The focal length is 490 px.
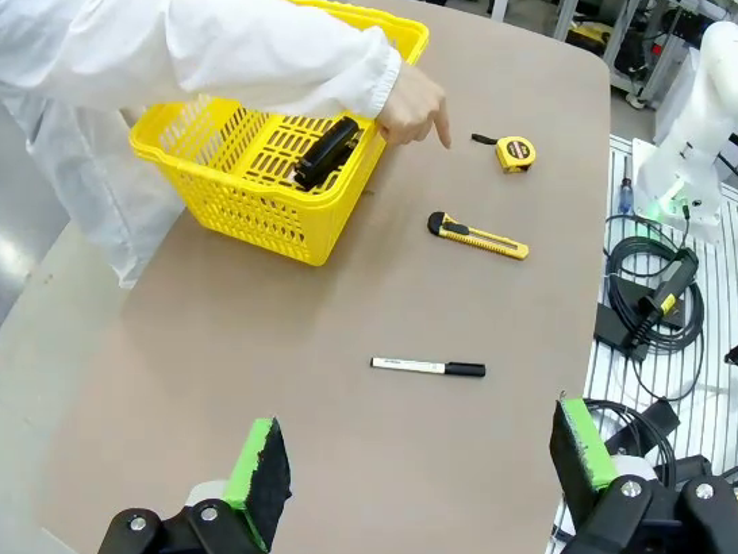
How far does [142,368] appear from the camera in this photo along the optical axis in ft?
1.835

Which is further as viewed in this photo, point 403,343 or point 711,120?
point 711,120

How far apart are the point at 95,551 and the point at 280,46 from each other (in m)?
0.579

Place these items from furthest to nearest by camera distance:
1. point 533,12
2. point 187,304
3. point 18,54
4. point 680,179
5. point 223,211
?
1. point 533,12
2. point 680,179
3. point 187,304
4. point 223,211
5. point 18,54

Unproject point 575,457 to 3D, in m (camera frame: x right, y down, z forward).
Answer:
(0.054, 0.048, 0.116)

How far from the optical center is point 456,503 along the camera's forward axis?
1.633ft

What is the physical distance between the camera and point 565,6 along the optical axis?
1.841 m

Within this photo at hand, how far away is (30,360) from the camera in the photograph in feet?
4.760

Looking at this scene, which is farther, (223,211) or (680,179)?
(680,179)

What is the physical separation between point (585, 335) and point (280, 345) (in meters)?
0.394

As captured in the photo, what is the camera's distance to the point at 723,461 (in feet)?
2.118

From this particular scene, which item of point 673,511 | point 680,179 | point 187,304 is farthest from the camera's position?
point 680,179

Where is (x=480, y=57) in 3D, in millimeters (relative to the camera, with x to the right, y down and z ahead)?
(220, -436, 888)

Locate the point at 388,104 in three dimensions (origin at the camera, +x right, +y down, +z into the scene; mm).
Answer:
(18, -166, 453)

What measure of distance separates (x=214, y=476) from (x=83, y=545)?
196 mm

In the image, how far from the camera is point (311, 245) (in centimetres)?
56.2

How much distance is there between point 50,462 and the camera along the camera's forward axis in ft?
1.610

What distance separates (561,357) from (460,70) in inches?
22.34

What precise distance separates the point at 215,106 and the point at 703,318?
0.902 m

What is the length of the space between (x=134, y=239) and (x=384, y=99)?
0.479 meters

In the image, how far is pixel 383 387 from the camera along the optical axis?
22.15 inches

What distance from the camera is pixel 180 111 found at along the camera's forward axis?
0.545 metres

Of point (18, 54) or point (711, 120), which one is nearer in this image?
point (18, 54)
